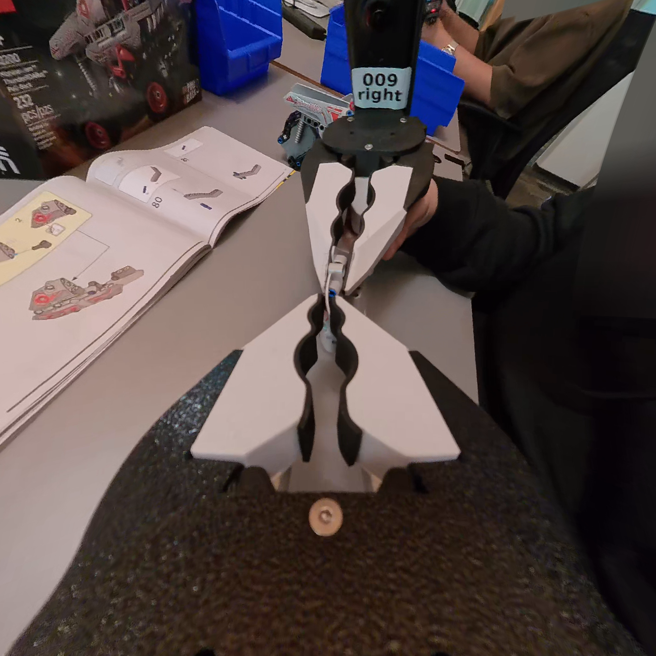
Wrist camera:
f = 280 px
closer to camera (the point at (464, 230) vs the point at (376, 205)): point at (376, 205)
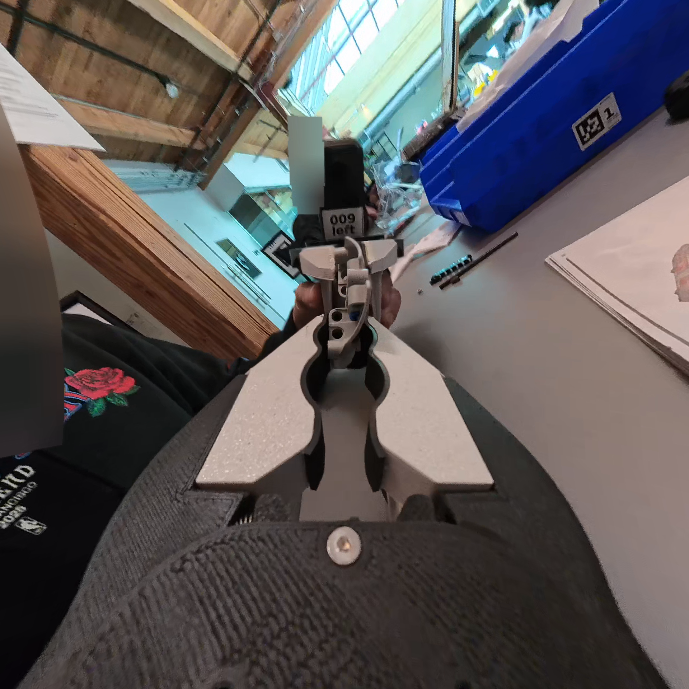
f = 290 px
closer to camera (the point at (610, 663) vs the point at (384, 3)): point at (610, 663)
